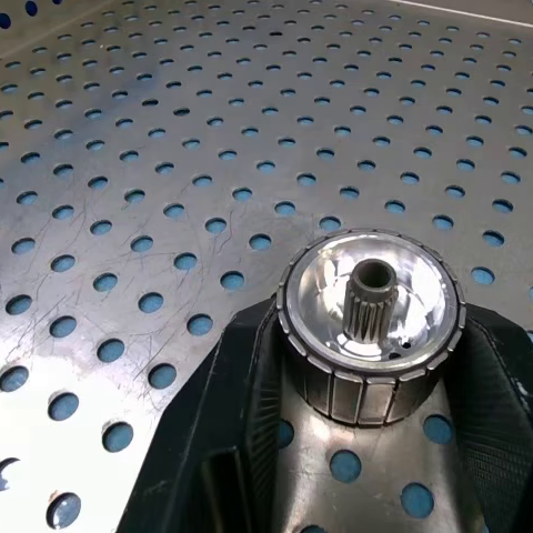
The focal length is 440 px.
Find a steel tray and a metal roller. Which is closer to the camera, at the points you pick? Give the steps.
Steel tray: pixel (126, 167), depth ≈ 14.7 cm
Metal roller: pixel (372, 305), depth ≈ 8.1 cm
Compare the depths: 8.1 < 14.7
Answer: metal roller
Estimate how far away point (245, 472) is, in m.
0.064
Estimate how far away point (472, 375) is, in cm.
8.8
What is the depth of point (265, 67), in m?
0.191
